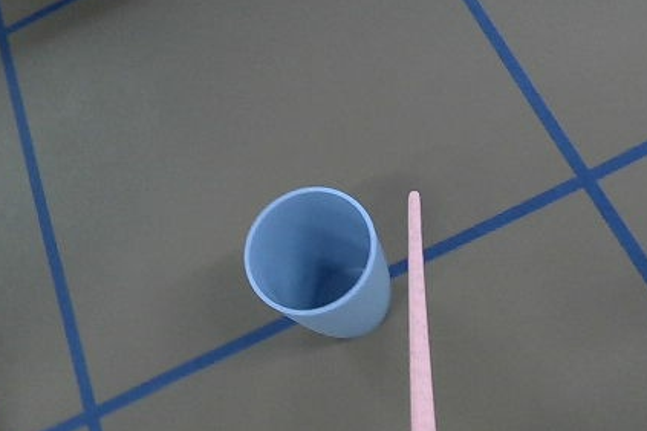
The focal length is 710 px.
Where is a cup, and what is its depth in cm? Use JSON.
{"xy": [314, 252], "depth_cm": 48.2}
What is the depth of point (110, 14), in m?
0.653
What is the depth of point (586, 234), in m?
0.483
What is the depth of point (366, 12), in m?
0.591
